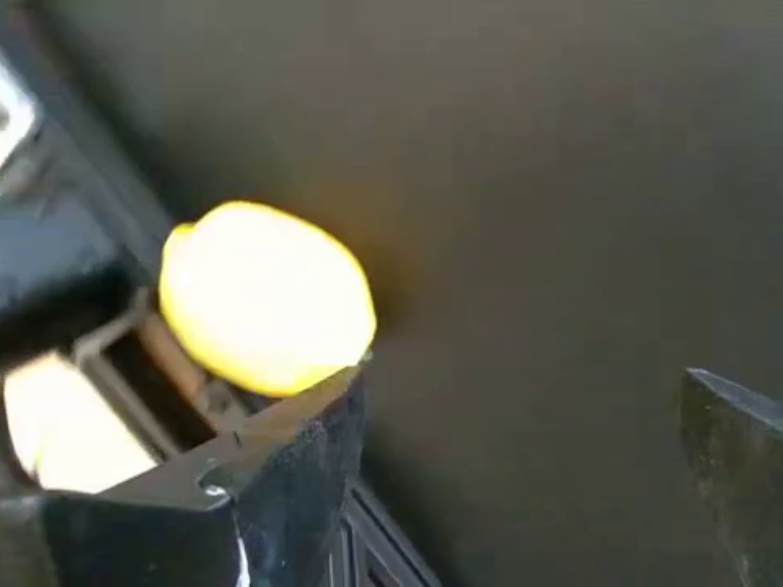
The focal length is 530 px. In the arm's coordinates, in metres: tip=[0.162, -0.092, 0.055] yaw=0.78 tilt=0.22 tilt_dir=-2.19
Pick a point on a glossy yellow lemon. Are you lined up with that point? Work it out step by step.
Glossy yellow lemon: at (266, 300)
Where the gripper would land: (539, 256)
Offset right in the image ≈ -0.094 m
Offset up in the image ≈ -0.013 m
Image right, in the arm's axes = (cos(yaw), sin(yaw)) = (cos(0.78), sin(0.78)) = (0.711, 0.703)
Image up, in the arm's axes = (-sin(yaw), cos(yaw)) = (-0.703, 0.711)
Move = offset right · image right + offset up · image up = -0.094 · (0.711, 0.703) + (-0.013) · (-0.703, 0.711) = (-0.058, -0.075) m
Goal = tip + move = (0.162, -0.092) + (-0.058, -0.075) = (0.104, -0.167) m
Distance to move = √((-0.058)² + (-0.075)²) = 0.095 m
Lined up (within 0.02 m)? 0.095 ≥ 0.02, so no
